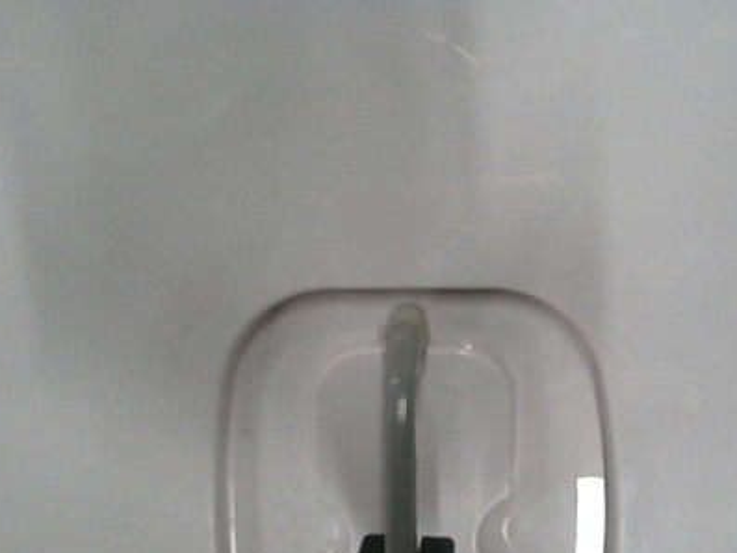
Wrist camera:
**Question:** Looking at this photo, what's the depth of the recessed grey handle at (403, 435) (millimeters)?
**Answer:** 161

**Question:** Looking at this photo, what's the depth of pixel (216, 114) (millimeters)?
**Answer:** 168

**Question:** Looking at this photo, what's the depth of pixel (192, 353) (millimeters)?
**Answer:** 174

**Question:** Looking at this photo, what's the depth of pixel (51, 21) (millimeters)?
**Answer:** 172

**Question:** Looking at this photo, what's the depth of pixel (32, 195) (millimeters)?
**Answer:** 177

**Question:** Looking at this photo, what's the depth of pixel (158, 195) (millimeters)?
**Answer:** 172

